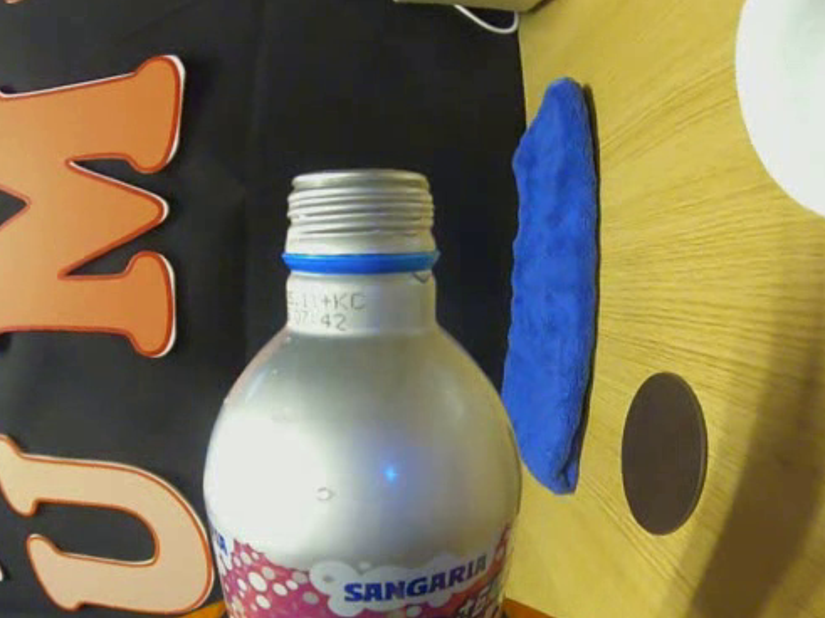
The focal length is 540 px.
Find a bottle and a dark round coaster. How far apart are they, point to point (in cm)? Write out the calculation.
Bottle: at (363, 444), depth ≈ 8.1 cm
Dark round coaster: at (662, 432), depth ≈ 24.7 cm
Difference across the image ≈ 16.2 cm
Depth difference = 24.7 − 8.1 = 16.6 cm
Straight-line distance = √(difference across the image² + depth difference²) = √(16.2² + 16.6²) = 23.2 cm
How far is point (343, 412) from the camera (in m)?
0.083
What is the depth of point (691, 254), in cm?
21.3
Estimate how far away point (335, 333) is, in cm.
8.9
